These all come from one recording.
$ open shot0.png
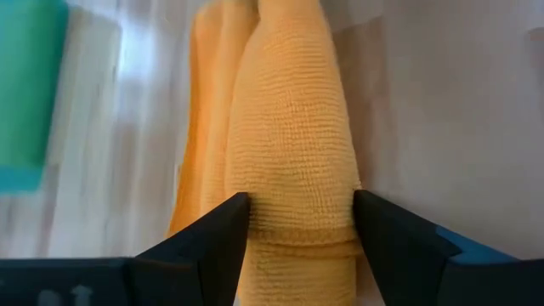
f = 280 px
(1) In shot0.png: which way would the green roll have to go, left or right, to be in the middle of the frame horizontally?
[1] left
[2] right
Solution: 2
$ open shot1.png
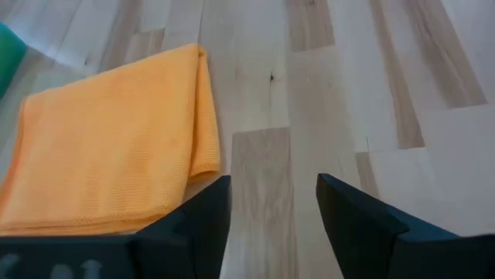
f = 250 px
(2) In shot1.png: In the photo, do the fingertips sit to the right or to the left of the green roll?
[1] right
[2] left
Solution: 1
